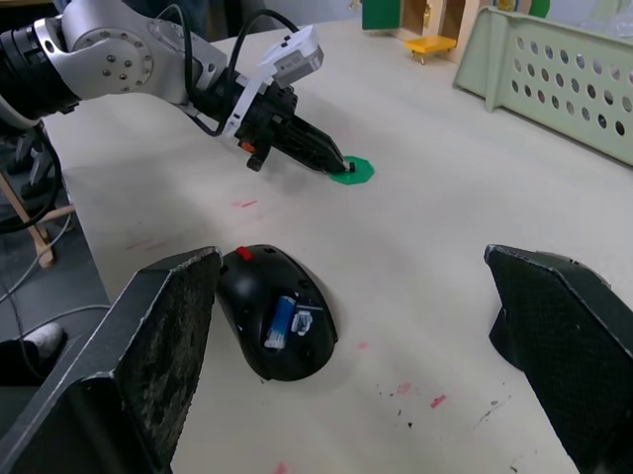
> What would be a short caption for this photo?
Robot arm and black mouse on a table
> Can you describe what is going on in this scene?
A white and black robot arm reaches across a pale table, with its gripper tip at a flat green patch. A black computer mouse with a blue and white label lies between the dark gripper jaws in the foreground. A pale green basket with holes in its side stands at the upper right.
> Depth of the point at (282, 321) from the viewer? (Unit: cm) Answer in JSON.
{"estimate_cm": 22.4}
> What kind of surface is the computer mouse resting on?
A pale tabletop with reddish marks
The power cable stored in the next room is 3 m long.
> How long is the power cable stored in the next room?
3 m
